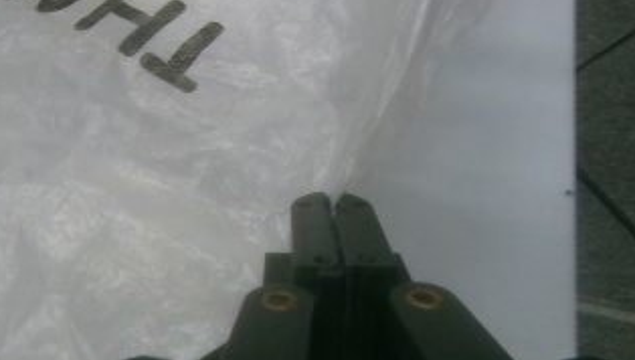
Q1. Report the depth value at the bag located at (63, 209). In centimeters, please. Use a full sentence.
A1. The distance from the camera to the bag located at (63, 209) is 13.7 cm.

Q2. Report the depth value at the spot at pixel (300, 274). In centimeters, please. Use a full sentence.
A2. The distance from the camera to the spot at pixel (300, 274) is 7.9 cm.

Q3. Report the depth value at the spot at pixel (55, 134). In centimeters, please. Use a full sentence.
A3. The distance from the camera to the spot at pixel (55, 134) is 15.7 cm.

